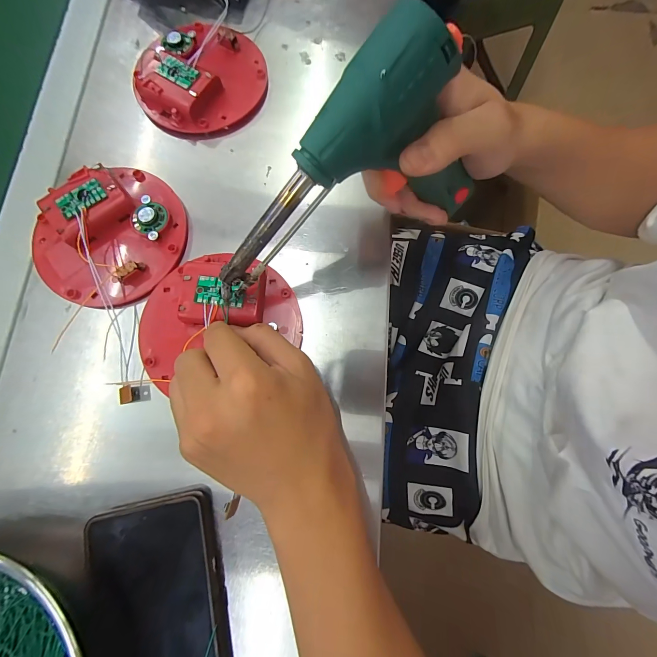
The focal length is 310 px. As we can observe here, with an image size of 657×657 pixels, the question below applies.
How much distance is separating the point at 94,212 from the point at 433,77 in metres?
0.257

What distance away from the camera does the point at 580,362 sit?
0.803 feet

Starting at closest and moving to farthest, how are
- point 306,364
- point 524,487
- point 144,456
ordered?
point 306,364 → point 144,456 → point 524,487

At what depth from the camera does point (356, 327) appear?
51.9cm

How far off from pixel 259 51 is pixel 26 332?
1.072 feet

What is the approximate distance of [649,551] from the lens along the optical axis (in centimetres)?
17.5

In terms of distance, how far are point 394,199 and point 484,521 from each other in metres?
0.345

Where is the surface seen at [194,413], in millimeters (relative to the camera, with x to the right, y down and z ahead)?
(-66, 42, 153)

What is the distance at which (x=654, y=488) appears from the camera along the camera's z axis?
0.524ft

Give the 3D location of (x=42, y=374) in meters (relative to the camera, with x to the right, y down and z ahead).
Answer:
(-0.222, 0.036, 0.238)

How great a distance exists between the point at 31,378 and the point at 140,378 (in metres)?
0.084

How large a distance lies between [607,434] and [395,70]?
0.243 meters

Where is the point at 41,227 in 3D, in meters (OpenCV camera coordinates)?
(-0.240, -0.084, 0.258)

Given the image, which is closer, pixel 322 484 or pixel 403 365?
pixel 322 484

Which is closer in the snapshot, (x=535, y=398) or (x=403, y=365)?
(x=535, y=398)

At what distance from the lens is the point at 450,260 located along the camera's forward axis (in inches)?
14.89

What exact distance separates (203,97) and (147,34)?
129mm

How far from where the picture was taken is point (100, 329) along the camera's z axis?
0.247 metres

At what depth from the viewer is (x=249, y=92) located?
0.290 metres

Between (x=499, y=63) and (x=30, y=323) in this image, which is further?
(x=499, y=63)

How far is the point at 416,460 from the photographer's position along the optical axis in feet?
1.131

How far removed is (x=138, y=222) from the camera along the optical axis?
0.822 feet

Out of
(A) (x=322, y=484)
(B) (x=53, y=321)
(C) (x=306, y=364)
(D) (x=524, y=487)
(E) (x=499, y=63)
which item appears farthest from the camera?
(E) (x=499, y=63)
